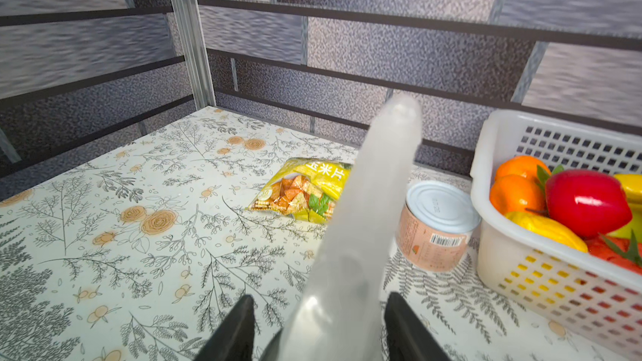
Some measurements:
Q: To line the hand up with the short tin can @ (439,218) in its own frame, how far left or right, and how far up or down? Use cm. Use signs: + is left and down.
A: (-12.1, 7.4)
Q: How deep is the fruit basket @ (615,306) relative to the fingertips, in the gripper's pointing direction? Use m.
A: 0.061
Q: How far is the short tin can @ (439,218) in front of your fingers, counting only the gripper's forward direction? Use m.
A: 0.145
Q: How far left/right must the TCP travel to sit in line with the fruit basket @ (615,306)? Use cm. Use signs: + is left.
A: -21.6
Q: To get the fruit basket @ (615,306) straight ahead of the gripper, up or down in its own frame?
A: down
